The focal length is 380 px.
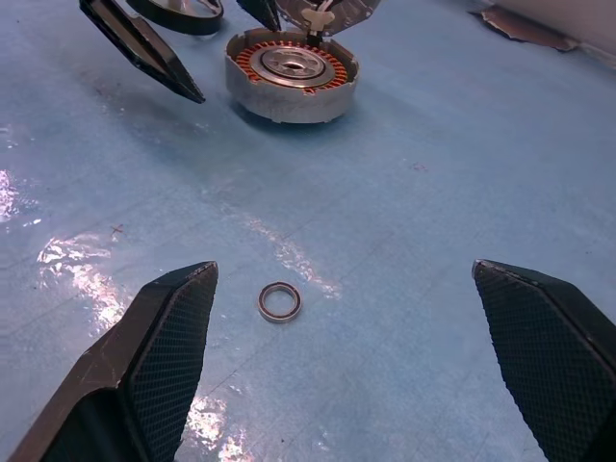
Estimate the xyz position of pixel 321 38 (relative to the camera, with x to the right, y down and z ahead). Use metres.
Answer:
(0.016, -0.158, 0.308)

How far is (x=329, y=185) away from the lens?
24.8cm

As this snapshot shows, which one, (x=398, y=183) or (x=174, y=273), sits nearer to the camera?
(x=174, y=273)

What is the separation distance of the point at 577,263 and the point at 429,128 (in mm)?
143

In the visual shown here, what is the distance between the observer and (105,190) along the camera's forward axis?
0.218 meters

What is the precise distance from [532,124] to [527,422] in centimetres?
33.0

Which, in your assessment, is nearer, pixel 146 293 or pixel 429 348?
pixel 146 293

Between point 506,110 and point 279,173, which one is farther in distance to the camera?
point 506,110

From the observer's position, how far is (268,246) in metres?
0.210

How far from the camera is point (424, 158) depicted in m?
0.281

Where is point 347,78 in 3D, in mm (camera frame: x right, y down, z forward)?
(35, -119, 296)

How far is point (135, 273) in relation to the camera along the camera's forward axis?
0.615 ft

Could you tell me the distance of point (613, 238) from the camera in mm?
255

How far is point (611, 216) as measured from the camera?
0.885 ft

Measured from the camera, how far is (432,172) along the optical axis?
271 millimetres

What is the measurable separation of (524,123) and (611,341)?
1.075ft

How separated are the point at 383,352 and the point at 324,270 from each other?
0.052 meters
